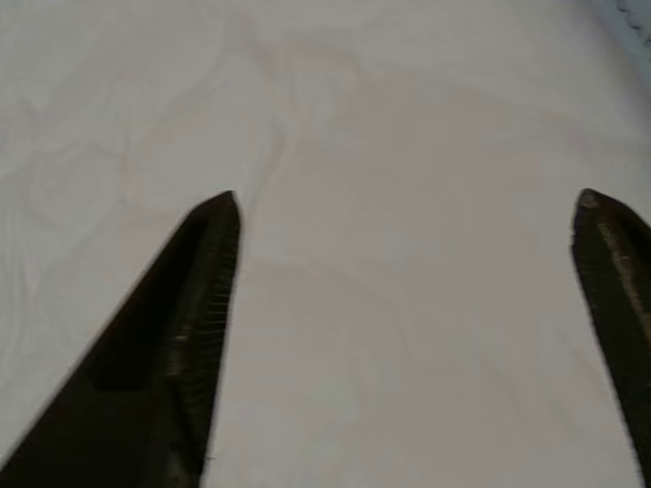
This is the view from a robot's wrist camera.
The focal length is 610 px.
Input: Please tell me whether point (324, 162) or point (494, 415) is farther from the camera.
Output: point (324, 162)
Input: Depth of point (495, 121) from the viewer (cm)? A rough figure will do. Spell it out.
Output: fifty-one centimetres
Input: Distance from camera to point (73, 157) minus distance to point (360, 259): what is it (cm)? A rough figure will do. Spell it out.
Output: twenty-two centimetres
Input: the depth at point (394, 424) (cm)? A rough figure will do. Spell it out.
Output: forty-seven centimetres
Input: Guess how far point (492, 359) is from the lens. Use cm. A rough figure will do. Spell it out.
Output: forty-five centimetres
